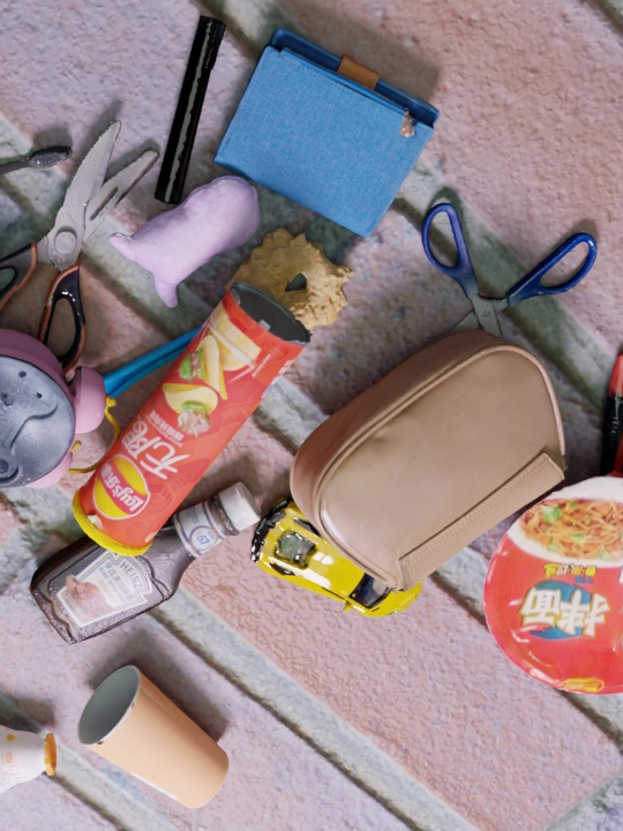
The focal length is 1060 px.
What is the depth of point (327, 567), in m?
0.854
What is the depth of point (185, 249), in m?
0.761
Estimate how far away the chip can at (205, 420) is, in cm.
78.1
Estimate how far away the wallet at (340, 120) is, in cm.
75.6
